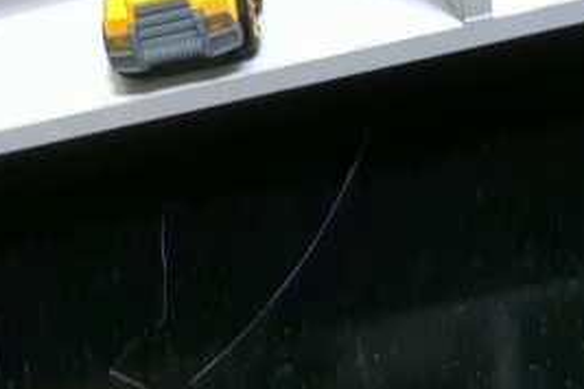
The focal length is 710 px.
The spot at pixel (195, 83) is 0.0 inches above the shelf.
